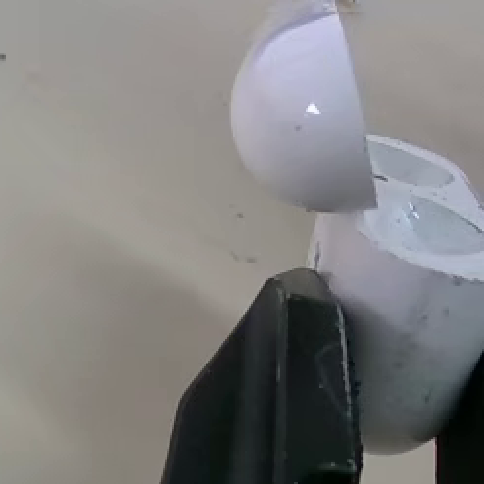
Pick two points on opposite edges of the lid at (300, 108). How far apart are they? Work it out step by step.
Real span: about 1.3 cm
Opposite edges: (232, 123), (357, 96)
Span in the image = sqrt((357 - 232)^2 + (123 - 96)^2) = 128 px
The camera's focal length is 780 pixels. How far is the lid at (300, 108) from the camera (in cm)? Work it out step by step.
Depth = focal length * real span / span in the image = 780 * 1.3 / 128 = 7.9 cm
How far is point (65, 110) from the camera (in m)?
0.207
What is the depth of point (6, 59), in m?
0.222
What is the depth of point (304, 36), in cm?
7.2
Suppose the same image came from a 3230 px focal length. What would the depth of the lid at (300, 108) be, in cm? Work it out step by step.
Depth = focal length * real span / span in the image = 3230 * 1.3 / 128 = 32.8 cm
